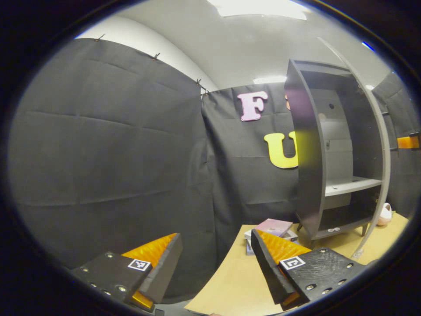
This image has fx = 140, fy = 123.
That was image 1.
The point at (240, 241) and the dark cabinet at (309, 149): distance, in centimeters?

68.6 centimetres

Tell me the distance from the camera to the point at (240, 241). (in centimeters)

67.7 centimetres

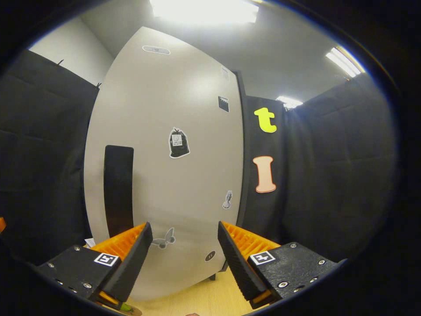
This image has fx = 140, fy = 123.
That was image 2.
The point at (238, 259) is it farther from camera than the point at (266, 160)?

no

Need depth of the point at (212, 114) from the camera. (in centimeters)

26.4 centimetres

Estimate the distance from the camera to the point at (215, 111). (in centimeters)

27.2 centimetres

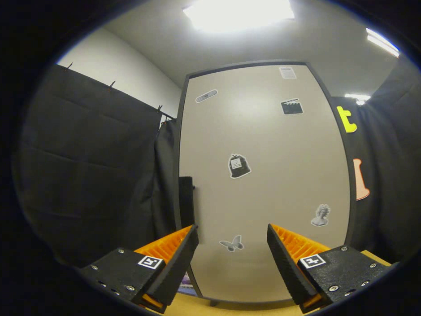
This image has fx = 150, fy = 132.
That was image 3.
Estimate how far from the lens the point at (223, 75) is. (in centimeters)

34.4 centimetres

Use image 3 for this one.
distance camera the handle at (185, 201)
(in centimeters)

26.5 centimetres

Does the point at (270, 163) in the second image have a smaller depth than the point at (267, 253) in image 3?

no

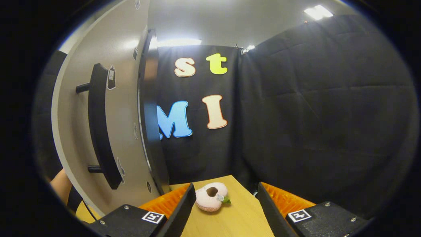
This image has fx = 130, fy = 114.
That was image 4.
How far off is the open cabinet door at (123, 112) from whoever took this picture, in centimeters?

23.7 centimetres

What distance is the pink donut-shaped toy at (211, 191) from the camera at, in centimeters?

48.8 centimetres

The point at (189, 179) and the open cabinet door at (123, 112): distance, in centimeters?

75.7 centimetres

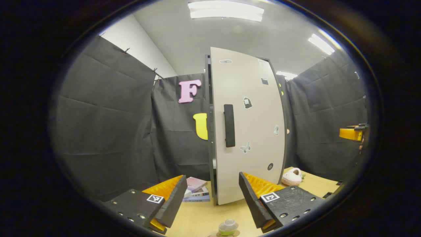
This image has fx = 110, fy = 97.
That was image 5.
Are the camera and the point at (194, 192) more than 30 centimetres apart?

yes

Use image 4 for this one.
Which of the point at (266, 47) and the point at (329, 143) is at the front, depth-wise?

the point at (329, 143)

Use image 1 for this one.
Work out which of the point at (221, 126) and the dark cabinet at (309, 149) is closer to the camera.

the dark cabinet at (309, 149)

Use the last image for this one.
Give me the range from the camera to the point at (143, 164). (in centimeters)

85.1 centimetres

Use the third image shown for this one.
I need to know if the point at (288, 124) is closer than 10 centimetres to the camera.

no

